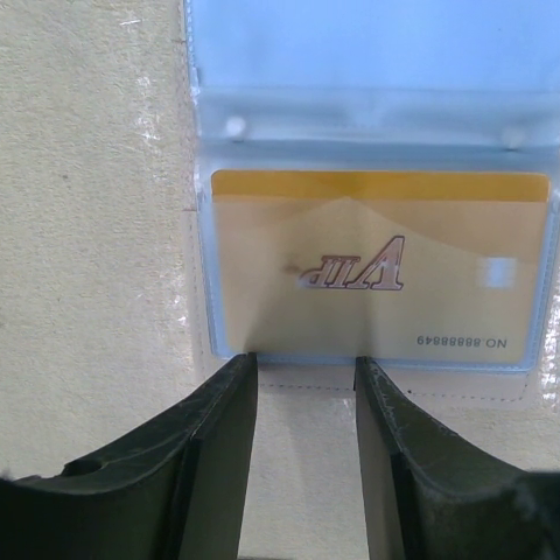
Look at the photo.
Prompt: Width of the orange-gold card @ (383, 261) please. Measure in inches.
Response: 2 in

Prompt: Report the depth value at the orange-gold card @ (383, 261). Measure in inches.
Response: 5 in

